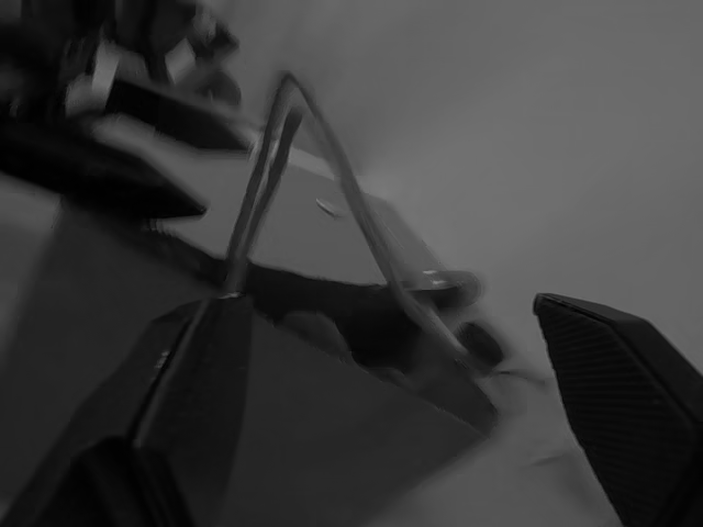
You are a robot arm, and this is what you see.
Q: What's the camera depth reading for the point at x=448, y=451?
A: ~7.7 inches.
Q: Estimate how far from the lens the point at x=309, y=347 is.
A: ~5.6 inches.
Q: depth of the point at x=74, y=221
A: ~5.3 inches.
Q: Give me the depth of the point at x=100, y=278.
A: ~5.0 inches.
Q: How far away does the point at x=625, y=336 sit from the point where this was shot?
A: ~2.8 inches.
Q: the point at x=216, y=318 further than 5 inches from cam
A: No.
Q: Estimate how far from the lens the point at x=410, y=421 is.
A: ~6.8 inches.
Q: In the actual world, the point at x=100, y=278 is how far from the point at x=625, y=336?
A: ~5.2 inches.
